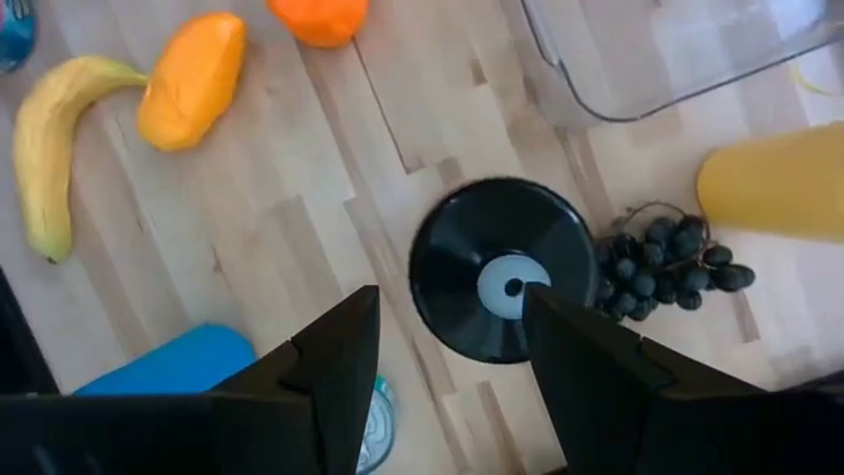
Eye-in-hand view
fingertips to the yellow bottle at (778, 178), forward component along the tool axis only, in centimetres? approx. 15.7cm
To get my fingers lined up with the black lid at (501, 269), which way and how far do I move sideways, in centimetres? right 1.4cm
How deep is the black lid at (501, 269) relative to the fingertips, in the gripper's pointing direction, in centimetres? approx. 2.0cm
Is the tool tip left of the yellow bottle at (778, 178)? yes
